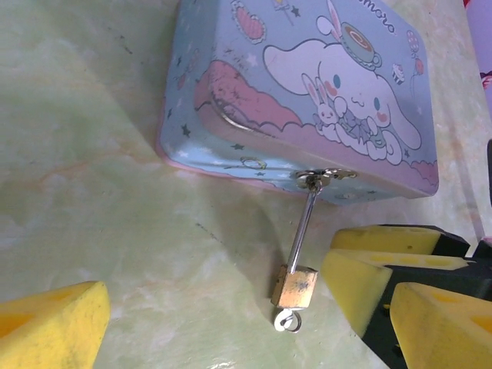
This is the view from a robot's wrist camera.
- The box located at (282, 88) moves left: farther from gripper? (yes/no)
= no
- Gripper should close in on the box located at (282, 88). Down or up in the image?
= up
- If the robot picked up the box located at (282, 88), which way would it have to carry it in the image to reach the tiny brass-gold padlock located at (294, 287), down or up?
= down
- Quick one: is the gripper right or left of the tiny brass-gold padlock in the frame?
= left
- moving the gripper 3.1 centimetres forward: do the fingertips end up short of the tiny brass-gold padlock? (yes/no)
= yes
